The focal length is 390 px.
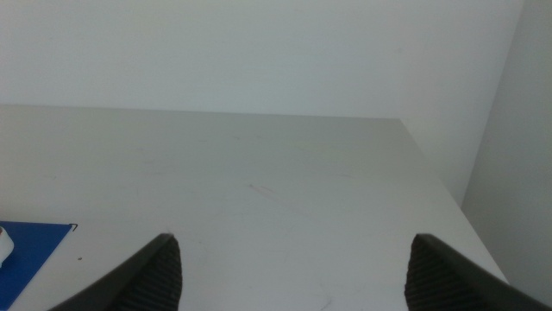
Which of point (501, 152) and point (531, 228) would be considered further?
point (501, 152)

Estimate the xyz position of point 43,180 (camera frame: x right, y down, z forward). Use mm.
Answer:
(-268, 29, 452)

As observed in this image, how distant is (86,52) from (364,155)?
1.494 feet

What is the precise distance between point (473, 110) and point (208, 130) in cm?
45.0

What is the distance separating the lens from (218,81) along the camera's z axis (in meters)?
0.64

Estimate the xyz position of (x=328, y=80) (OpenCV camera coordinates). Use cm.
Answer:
(8.5, -12.1, 64.2)

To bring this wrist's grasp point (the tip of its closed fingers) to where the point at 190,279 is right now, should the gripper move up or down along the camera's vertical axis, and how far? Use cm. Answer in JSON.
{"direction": "down", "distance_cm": 7.3}

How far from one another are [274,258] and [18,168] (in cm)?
33.7

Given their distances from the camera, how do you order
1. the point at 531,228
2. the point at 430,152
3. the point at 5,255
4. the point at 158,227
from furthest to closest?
the point at 430,152 → the point at 531,228 → the point at 158,227 → the point at 5,255

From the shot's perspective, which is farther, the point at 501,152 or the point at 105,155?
the point at 501,152

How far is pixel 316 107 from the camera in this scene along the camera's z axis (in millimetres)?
664

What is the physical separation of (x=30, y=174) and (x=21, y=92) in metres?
0.26

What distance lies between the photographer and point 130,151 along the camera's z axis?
0.53 metres

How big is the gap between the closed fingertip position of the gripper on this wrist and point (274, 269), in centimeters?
23.6

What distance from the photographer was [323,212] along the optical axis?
42.3 centimetres

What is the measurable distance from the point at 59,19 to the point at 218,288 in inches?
19.62

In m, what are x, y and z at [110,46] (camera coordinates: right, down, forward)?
(-0.257, -0.168, 0.610)

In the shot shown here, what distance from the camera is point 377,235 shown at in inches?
15.55

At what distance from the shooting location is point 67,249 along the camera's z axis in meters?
0.35

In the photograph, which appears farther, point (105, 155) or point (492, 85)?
point (492, 85)

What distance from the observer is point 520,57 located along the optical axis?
1.952 ft

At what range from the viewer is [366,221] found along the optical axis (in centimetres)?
41.5

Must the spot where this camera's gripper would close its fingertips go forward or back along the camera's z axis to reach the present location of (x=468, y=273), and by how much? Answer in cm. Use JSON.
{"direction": "back", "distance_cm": 2.9}

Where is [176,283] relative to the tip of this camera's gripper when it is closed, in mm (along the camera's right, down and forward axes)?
(-35, 6, -6)

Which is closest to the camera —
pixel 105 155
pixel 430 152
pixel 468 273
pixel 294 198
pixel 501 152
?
pixel 468 273

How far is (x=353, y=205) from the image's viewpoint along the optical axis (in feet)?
1.44

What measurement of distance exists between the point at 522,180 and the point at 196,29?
21.16 inches
